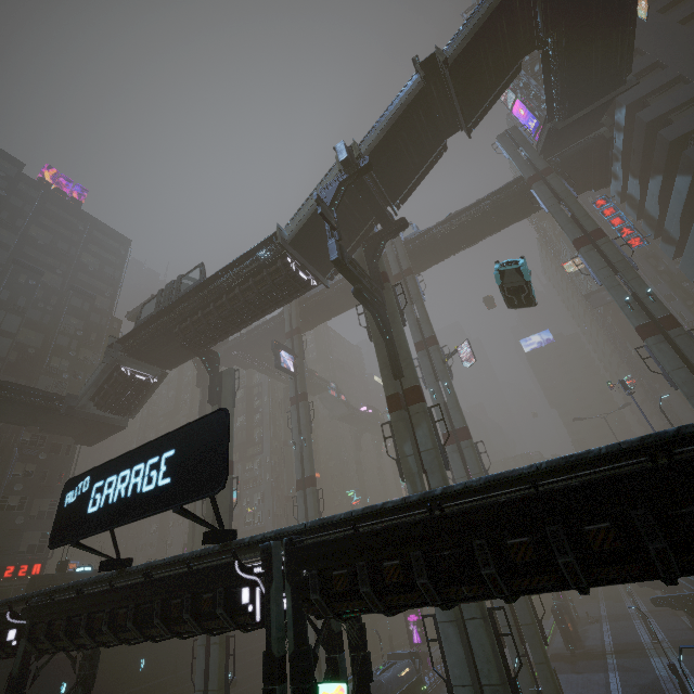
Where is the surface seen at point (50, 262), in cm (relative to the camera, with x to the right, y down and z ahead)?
(-3934, -1115, 4603)

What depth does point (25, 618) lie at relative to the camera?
45.4ft

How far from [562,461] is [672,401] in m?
68.5

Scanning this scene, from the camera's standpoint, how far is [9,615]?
14445 millimetres

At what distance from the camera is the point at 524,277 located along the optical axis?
60.1 ft

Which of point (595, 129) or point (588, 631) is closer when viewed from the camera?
point (595, 129)

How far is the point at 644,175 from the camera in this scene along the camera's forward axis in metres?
33.2

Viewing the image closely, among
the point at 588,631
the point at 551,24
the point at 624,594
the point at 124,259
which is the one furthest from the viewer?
the point at 624,594

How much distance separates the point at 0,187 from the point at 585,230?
210ft

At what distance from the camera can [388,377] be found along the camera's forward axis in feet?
68.4

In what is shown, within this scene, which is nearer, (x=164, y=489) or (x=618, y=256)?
(x=164, y=489)

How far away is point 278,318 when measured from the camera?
48.6m

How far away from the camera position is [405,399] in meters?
20.3

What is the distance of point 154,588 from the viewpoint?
34.7 feet

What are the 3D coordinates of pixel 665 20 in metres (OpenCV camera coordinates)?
(28.96, -29.75, 31.58)

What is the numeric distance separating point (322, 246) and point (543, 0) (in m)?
19.9

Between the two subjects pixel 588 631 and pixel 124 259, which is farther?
pixel 124 259

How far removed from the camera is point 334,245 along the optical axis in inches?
741

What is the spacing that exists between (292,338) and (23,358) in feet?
96.0

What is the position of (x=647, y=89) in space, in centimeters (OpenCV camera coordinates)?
(2589, -2216, 2986)

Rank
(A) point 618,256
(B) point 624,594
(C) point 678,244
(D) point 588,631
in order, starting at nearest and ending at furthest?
(A) point 618,256
(C) point 678,244
(D) point 588,631
(B) point 624,594

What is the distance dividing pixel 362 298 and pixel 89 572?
3064 cm

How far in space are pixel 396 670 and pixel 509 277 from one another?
31751mm
